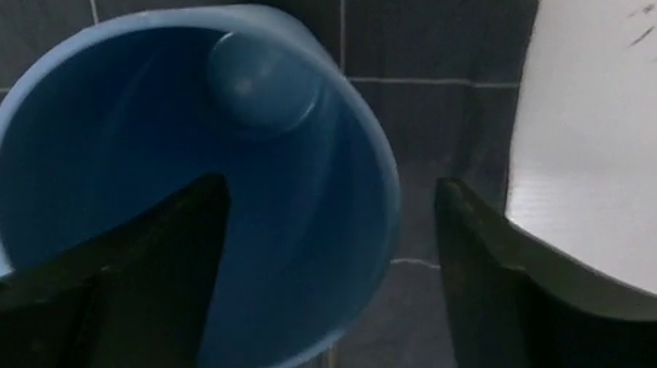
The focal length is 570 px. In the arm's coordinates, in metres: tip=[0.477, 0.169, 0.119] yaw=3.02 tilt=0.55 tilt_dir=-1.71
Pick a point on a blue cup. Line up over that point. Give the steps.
Blue cup: pixel (152, 101)
Going straight down, the gripper lands at: (333, 117)
Offset right in the image ≈ -0.061 m
Offset up in the image ≈ 0.009 m
Image right, in the arm's axes = (cos(yaw), sin(yaw)) = (cos(3.02), sin(3.02)) = (-0.993, 0.121)
Image up, in the arm's axes = (-sin(yaw), cos(yaw)) = (-0.121, -0.993)
Move = offset right * image right + offset up * image up = -0.061 * (-0.993, 0.121) + 0.009 * (-0.121, -0.993) = (0.059, -0.016) m
Goal = tip + move = (0.477, 0.169) + (0.059, -0.016) = (0.536, 0.153) m
Length of the move = sqrt(0.059^2 + (-0.016)^2) = 0.061 m
Lined up to begin with (within 0.02 m)? 0.061 >= 0.02, so no
